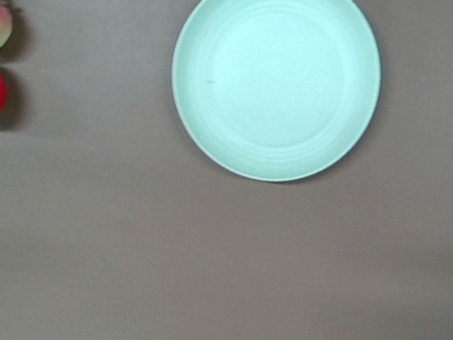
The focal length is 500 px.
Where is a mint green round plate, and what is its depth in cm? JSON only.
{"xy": [274, 67], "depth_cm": 55.8}
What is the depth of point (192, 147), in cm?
58.9
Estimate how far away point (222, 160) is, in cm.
57.4
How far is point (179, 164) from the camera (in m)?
0.59
